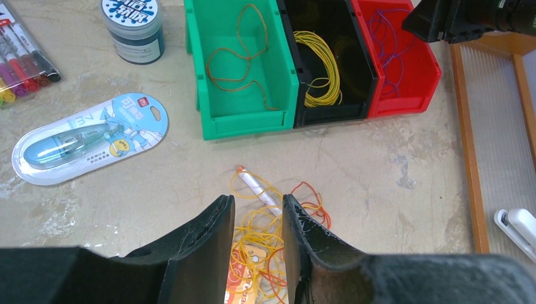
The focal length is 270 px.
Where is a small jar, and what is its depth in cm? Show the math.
Position in the image: (133, 16)
Opposite edges: (111, 33), (162, 27)
Apparent size = √((162 - 111)² + (33 - 27)²) = 51 px
True size ≈ 5.9 cm
Distance = focal length · true size / apparent size = 270 · 5.9 / 51 = 31.2 cm
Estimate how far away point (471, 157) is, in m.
0.455
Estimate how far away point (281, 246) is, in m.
0.348
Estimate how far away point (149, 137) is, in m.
0.341
